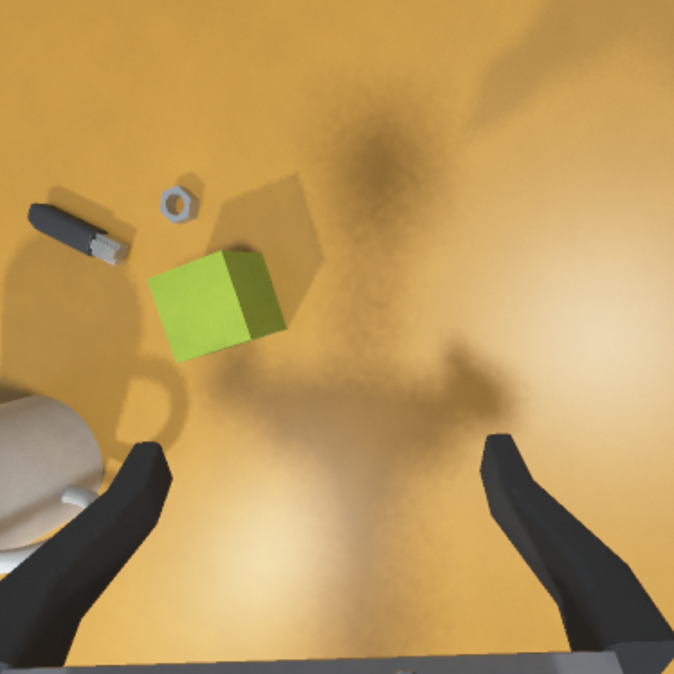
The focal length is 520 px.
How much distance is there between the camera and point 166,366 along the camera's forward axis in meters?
0.294

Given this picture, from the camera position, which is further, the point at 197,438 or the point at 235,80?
the point at 197,438

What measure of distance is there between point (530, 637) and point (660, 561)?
0.074m

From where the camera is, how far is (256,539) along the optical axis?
0.290 m

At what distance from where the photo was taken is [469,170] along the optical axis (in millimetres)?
233

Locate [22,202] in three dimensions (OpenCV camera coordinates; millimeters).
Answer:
(-175, -74, 309)

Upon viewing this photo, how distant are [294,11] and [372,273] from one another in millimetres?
123

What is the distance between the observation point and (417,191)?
24.1 cm

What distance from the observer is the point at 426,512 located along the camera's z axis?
25.8 cm

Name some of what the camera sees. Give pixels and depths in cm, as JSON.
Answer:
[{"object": "plug", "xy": [76, 233], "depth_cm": 28.4}, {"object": "block", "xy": [217, 303], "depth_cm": 23.4}, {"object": "nut", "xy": [170, 204], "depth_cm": 27.5}]

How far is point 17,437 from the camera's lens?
27.7 cm

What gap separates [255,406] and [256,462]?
0.103 ft

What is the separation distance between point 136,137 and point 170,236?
5.3 centimetres

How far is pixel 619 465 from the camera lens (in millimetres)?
227

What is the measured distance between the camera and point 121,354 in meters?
0.302

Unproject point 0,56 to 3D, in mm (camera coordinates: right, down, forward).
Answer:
(-179, -149, 301)
